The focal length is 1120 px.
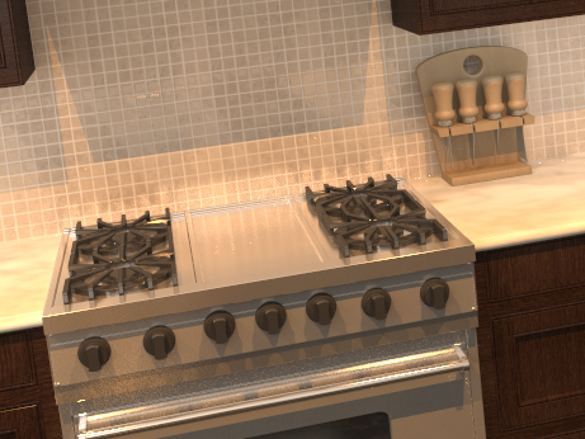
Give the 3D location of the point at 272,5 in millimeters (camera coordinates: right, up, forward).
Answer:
(-56, 560, 2921)

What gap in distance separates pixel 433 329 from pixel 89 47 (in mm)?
1138

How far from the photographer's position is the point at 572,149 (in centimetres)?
313

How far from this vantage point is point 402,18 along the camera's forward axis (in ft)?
9.32

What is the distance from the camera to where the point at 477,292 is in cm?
255

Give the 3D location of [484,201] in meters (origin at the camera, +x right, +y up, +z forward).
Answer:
(0.48, 0.04, 2.79)

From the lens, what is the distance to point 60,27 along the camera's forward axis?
287cm

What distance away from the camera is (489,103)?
2946 mm

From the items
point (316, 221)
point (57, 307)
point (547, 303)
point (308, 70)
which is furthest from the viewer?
point (308, 70)

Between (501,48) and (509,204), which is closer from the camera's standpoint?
(509,204)

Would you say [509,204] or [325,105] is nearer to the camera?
[509,204]

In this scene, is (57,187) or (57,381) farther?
(57,187)

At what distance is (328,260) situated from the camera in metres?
2.46

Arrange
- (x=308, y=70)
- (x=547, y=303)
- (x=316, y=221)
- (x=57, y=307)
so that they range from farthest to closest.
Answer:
1. (x=308, y=70)
2. (x=316, y=221)
3. (x=547, y=303)
4. (x=57, y=307)

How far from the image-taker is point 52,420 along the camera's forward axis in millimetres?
2482

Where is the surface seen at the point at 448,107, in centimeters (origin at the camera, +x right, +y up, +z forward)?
(41, 29, 293)

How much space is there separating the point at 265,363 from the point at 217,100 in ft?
2.63

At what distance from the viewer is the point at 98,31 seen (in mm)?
2879

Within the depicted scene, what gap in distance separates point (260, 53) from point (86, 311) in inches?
36.0

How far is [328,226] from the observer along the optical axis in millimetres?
2673

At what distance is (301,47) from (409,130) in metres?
0.38

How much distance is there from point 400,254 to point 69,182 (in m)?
0.98

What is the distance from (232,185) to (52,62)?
0.56 m
